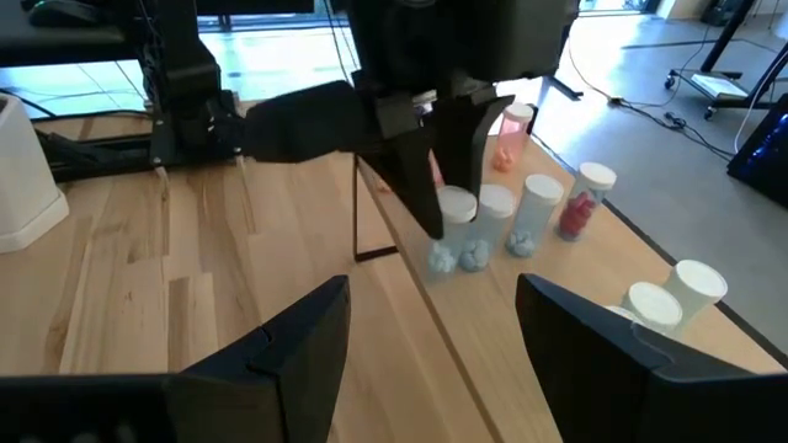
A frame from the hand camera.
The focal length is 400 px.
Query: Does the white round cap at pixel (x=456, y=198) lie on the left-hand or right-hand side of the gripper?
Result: Right for the white round cap at pixel (x=456, y=198).
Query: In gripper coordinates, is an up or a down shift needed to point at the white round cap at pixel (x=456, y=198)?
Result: Shift down.
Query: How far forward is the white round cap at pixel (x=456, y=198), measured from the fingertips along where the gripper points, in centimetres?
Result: Estimated 14.9 cm.
